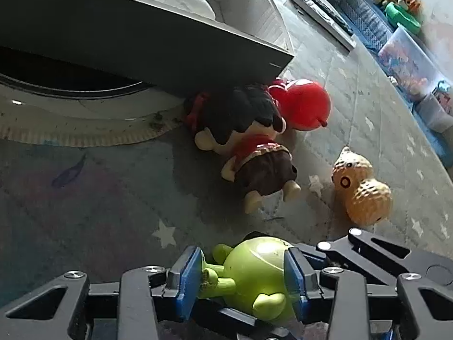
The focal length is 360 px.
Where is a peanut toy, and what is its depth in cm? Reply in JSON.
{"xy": [362, 189], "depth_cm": 29.2}
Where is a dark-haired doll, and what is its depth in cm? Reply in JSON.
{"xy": [247, 138], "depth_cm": 23.0}
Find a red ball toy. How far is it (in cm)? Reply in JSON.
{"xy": [307, 105], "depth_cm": 30.7}
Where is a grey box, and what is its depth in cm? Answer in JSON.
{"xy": [88, 28], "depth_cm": 20.2}
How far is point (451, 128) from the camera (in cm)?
182.5
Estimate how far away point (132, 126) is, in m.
0.227
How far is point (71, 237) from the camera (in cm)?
16.1
